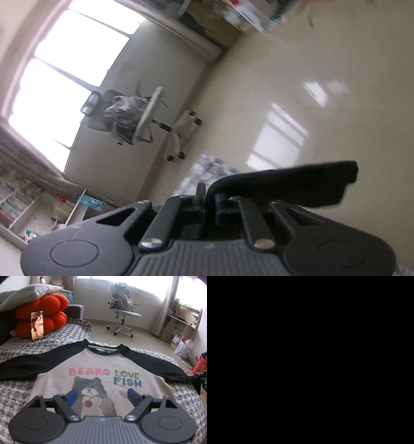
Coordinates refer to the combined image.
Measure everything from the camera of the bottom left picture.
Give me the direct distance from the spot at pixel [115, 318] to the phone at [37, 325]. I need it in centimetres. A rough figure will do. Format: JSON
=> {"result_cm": 205}
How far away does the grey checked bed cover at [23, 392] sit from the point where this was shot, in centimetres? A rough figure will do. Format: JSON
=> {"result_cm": 19}
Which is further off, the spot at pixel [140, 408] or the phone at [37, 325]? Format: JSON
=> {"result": "phone at [37, 325]"}
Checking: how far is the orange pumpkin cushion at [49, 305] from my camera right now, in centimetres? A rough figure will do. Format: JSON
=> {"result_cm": 38}
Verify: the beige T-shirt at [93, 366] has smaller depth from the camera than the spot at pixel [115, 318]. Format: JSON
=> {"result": true}
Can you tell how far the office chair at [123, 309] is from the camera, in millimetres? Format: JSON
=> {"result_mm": 1449}
